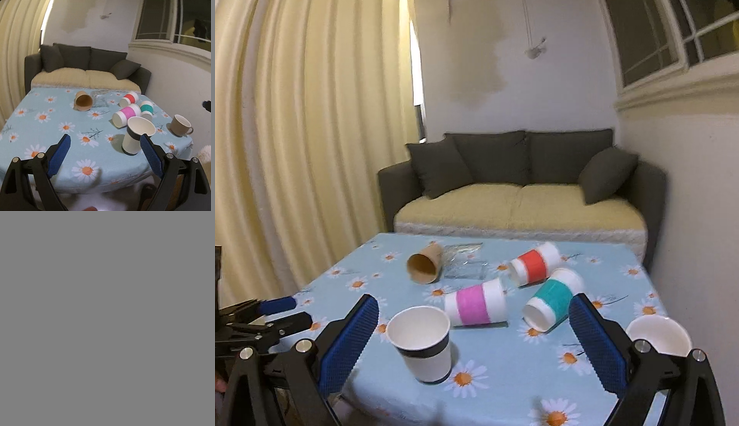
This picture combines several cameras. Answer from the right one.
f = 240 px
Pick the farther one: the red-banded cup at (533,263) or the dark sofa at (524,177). dark sofa
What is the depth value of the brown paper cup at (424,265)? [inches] 19.8
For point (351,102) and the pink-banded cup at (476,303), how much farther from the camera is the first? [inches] 29.6
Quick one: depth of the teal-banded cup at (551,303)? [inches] 12.2
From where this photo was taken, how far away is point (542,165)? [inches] 53.1
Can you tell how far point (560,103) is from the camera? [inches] 53.1
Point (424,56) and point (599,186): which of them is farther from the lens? point (424,56)
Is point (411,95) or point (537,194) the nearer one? point (537,194)
